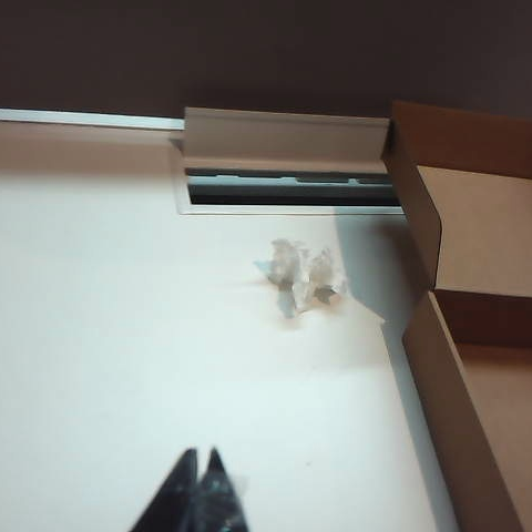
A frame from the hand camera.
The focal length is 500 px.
Input: Estimate the distance from the fingertips to the box at (508, 333). Measure in centimetres.
Output: 40.6 centimetres.
Input: Please tell me the depth of the paper ball at (302, 272) as seen from the camera. Measure in centimetres.
Output: 44.6 centimetres.
Input: To grab the paper ball at (302, 272), do I steer left or right?
Output: Right.
